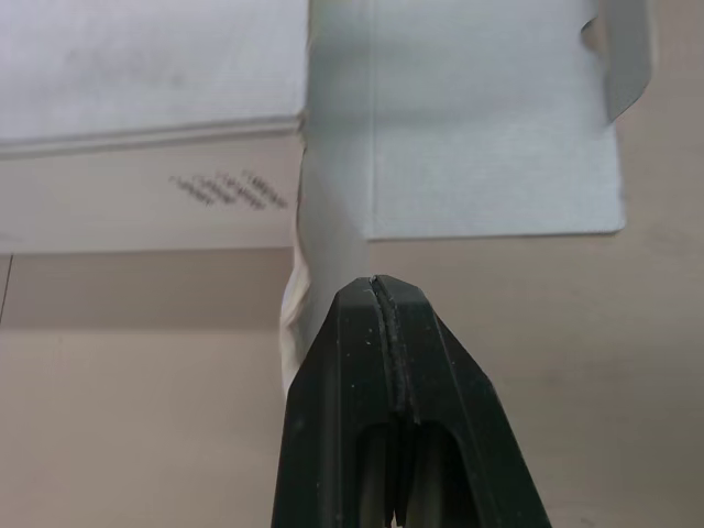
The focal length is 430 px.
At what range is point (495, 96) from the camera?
0.525 feet

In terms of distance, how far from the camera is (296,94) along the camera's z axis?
8.2cm

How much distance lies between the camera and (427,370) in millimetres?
64

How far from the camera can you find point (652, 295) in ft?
0.447

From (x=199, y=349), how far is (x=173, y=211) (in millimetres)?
57

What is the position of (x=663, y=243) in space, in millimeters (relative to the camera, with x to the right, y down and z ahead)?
(103, -5, 139)

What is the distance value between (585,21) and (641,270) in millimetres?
95

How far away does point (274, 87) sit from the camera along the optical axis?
8.3 centimetres

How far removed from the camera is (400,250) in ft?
0.509

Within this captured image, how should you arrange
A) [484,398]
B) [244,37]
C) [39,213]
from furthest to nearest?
[39,213] > [244,37] > [484,398]

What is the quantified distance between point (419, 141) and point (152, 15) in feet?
0.323

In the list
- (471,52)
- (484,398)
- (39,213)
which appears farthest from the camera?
(471,52)

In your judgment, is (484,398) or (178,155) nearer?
(484,398)

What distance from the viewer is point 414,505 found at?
0.063 meters

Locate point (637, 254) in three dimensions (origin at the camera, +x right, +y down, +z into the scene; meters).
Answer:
(0.094, -0.002, 0.140)

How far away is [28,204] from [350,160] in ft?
0.342

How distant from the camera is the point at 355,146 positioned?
167mm

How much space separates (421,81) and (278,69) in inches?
3.88

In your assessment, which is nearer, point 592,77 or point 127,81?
point 127,81

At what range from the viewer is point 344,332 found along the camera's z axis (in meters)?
0.069

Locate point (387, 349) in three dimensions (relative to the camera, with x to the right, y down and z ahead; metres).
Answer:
(0.006, 0.014, 0.067)

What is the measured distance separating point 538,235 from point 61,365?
0.618ft

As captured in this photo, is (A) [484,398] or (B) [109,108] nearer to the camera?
(A) [484,398]
